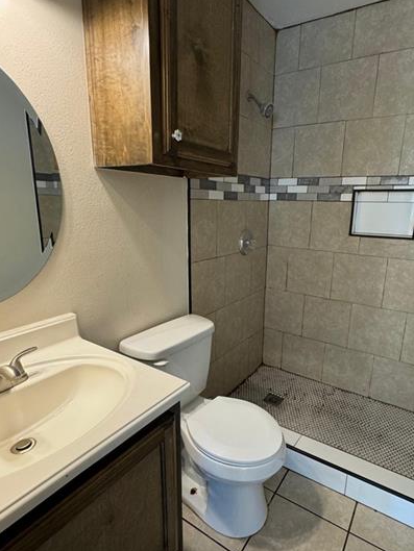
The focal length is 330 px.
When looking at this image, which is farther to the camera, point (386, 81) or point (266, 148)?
point (266, 148)

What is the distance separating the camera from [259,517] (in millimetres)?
1318

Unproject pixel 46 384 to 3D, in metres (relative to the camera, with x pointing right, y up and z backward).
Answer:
(-0.44, -0.30, -0.94)

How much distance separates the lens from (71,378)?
98cm

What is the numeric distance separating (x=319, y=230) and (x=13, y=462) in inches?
71.7

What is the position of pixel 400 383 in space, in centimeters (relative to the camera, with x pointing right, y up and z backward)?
(115, -64, -186)

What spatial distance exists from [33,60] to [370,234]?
5.62ft

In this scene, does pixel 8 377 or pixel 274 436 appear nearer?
pixel 8 377

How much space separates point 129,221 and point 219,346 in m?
0.96

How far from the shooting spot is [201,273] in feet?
5.56

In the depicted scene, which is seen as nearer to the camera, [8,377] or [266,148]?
[8,377]

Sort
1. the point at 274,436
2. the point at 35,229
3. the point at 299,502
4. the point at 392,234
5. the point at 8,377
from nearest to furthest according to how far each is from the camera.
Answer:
the point at 8,377, the point at 35,229, the point at 274,436, the point at 299,502, the point at 392,234

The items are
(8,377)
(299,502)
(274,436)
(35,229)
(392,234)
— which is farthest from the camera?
(392,234)

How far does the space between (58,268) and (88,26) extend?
0.75m

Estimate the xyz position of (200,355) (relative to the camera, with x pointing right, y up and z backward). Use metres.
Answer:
(-0.02, -0.35, -1.45)

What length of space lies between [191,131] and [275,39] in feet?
4.50

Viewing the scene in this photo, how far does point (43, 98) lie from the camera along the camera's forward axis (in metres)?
1.00

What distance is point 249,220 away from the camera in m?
1.98

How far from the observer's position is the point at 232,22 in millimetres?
1158

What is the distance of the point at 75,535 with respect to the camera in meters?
0.68

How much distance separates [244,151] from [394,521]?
191 cm

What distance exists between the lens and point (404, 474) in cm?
143

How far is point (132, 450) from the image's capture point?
0.76 m
